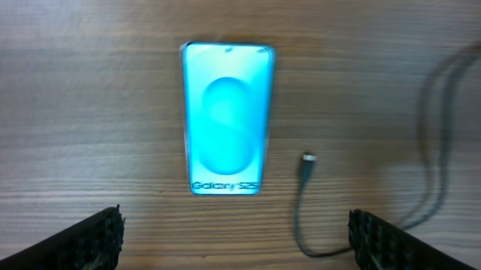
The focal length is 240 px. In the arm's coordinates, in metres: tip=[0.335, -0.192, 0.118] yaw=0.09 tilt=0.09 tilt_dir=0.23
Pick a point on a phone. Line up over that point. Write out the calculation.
Phone: at (228, 68)
Going straight down, the gripper lands at: (228, 114)
Gap right in the image ≈ 0.000 m
Gap up in the image ≈ 0.038 m
Image right, in the arm's axes = (cos(yaw), sin(yaw)) = (cos(0.09), sin(0.09)) = (0.996, 0.090)
Image up, in the arm's axes = (-sin(yaw), cos(yaw)) = (-0.090, 0.996)
Move = gap right × image right + gap up × image up = 0.000 × (0.996, 0.090) + 0.038 × (-0.090, 0.996) = (-0.003, 0.038) m
Goal = tip + move = (0.335, -0.192) + (-0.003, 0.038) = (0.332, -0.154) m
Distance to move = √((-0.003)² + 0.038²) = 0.038 m
Lined up before the move (within 0.02 m)? 0.038 ≥ 0.02, so no
